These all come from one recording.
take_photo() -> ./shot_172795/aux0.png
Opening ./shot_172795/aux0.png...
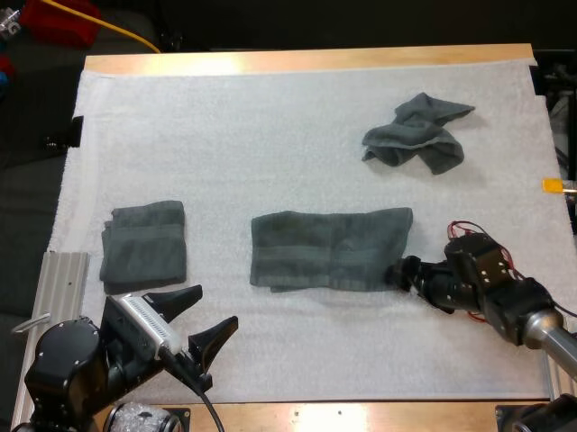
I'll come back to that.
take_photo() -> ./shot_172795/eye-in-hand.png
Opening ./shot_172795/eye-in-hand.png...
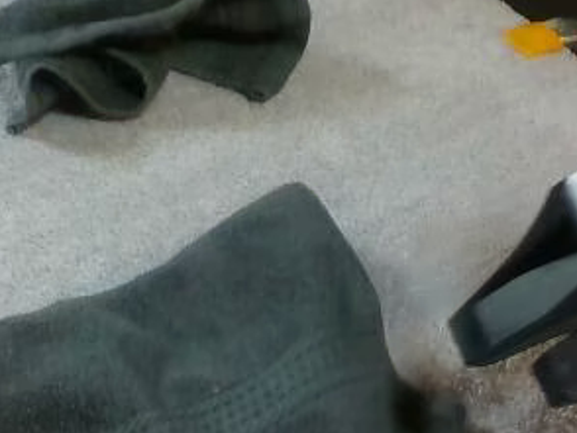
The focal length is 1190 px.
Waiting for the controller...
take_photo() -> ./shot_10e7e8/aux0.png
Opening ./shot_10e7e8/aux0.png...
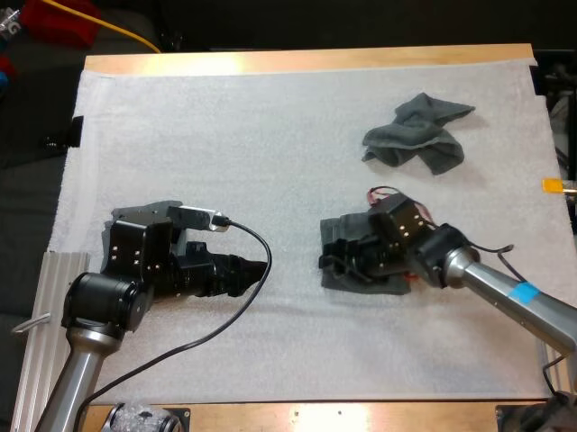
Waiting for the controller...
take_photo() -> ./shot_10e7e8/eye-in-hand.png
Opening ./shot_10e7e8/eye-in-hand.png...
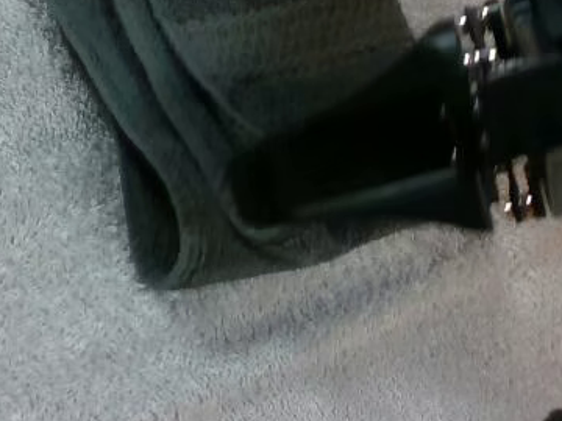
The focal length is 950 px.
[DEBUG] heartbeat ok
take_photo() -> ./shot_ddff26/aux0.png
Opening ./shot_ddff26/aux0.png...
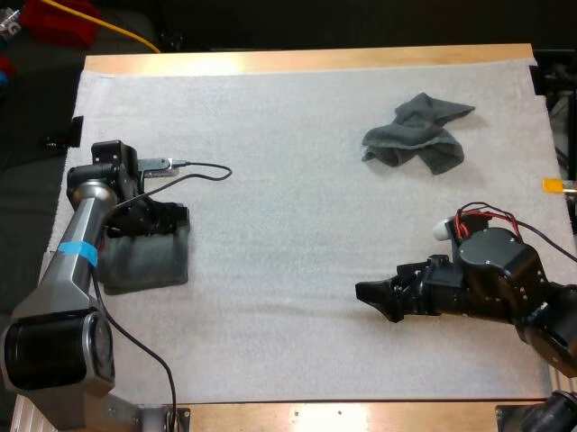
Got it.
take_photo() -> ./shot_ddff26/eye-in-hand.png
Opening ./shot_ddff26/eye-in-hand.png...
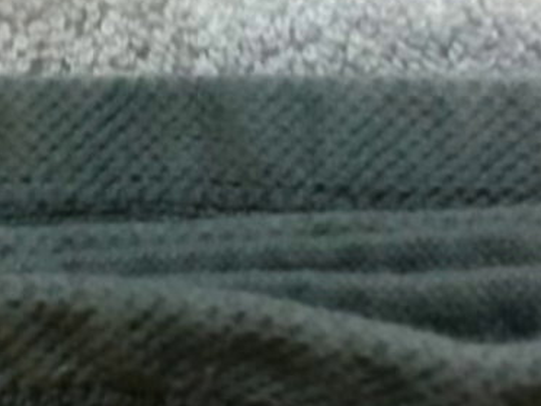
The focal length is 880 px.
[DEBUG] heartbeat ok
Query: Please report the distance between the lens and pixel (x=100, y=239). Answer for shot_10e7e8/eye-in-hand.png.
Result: 32.2 cm.
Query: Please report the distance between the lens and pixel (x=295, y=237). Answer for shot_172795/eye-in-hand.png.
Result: 53.9 cm.
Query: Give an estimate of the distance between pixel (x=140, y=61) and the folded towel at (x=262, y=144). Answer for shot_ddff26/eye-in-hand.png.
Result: 3.3 cm.
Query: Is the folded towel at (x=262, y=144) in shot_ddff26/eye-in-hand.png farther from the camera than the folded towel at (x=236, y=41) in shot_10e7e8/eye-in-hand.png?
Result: No.
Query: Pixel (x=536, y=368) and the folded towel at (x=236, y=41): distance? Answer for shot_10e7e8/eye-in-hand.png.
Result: 20.6 cm.
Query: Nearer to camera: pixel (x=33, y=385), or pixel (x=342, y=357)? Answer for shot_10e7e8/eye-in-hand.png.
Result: Pixel (x=33, y=385).
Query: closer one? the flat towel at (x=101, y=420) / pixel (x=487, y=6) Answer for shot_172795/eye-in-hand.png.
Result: The flat towel at (x=101, y=420).
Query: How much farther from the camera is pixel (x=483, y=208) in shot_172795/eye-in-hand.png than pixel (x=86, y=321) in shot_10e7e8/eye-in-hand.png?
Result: 30.1 cm.
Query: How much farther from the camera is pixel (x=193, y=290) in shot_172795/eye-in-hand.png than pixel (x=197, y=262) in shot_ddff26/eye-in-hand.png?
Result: 41.1 cm.
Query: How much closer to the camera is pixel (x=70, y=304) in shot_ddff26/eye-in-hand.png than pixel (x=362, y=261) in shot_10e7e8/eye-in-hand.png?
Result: 29.2 cm.
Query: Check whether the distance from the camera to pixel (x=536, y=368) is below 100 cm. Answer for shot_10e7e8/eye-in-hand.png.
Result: Yes.
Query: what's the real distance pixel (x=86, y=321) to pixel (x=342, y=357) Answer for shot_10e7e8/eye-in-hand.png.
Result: 10.9 cm.
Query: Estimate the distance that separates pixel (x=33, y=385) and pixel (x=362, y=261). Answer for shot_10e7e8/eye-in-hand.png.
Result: 14.9 cm.
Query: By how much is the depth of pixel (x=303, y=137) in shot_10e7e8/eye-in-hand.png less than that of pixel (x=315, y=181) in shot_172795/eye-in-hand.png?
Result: 34.6 cm.
